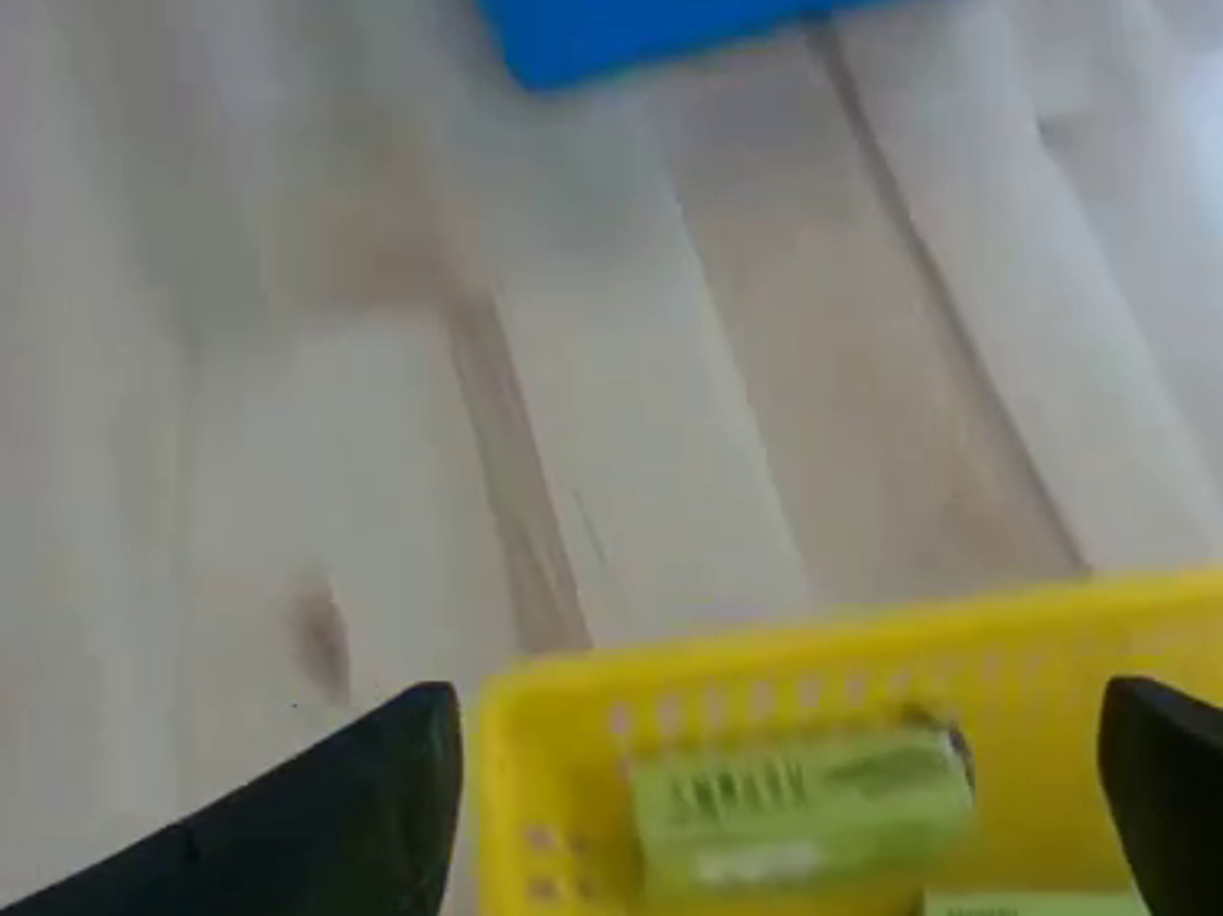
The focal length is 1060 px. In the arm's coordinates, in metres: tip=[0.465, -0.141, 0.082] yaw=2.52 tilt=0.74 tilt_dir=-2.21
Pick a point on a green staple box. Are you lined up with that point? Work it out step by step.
Green staple box: at (797, 810)
Going straight down, the gripper lands at: (771, 824)
Error right in the image ≈ 0.004 m
Error up in the image ≈ 0.003 m
Image right, in the arm's axes = (cos(yaw), sin(yaw)) = (cos(2.52), sin(2.52)) = (-0.813, 0.582)
Image up, in the arm's axes = (-sin(yaw), cos(yaw)) = (-0.582, -0.813)
Move = error right × image right + error up × image up = 0.004 × (-0.813, 0.582) + 0.003 × (-0.582, -0.813) = (-0.005, 0.000) m
New position = tip + move = (0.465, -0.141) + (-0.005, 0.000) = (0.460, -0.141) m
Length of the move = √((-0.005)² + 0.000²) = 0.005 m
Lined up (within 0.02 m)? 0.005 < 0.02, so yes
